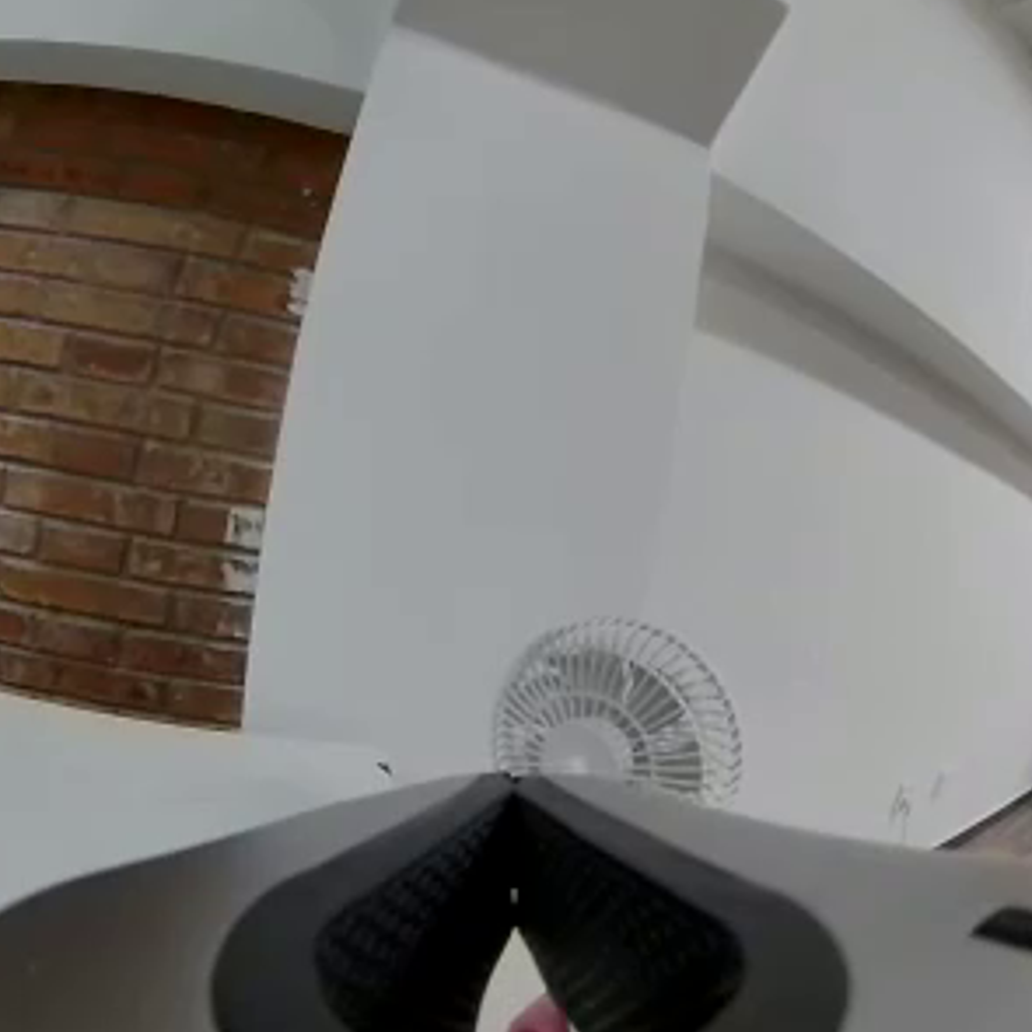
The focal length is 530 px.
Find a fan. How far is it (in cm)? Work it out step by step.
Position in the image: (620, 708)
Endpoints: (505, 685), (736, 724)
Apparent size = √((736 − 505)² + (724 − 685)²) = 234 px
True size ≈ 12.6 cm
Distance = focal length × true size ÷ apparent size = 530 × 12.6 ÷ 234 = 28.5 cm
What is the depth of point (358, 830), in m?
0.079
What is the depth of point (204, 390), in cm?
58.6
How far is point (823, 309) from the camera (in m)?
0.852
